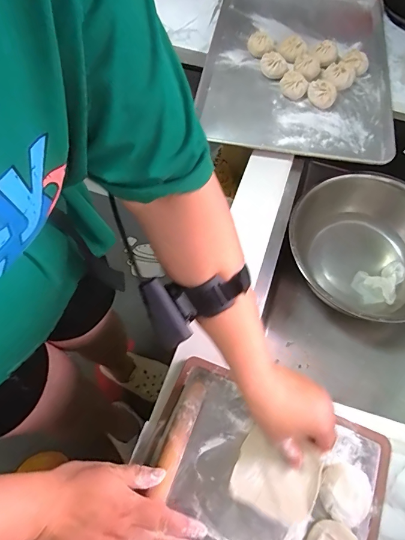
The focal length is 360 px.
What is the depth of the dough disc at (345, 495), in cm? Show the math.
Edge pixels: (348, 463), (349, 528)
Real size ≈ 7.6 cm
Apparent size = √((349 - 348)² + (528 - 463)²) = 65 px
Distance from the camera = focal length × real size / apparent size = 360 × 7.6 / 65 = 42.1 cm
